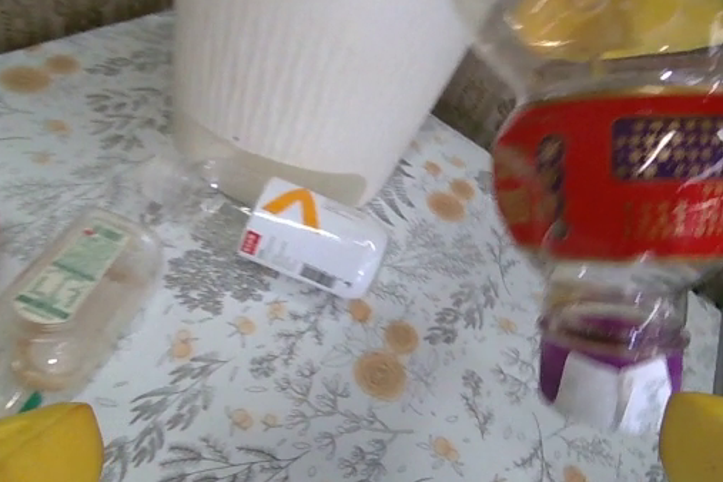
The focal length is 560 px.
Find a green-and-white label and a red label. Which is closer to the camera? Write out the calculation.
Green-and-white label: pixel (54, 294), depth ≈ 30.7 cm
Red label: pixel (612, 178), depth ≈ 10.5 cm
Compare the depths: 10.5 < 30.7
Closer: red label
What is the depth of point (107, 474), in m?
0.309
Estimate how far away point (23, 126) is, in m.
0.456
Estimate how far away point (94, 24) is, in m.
0.589
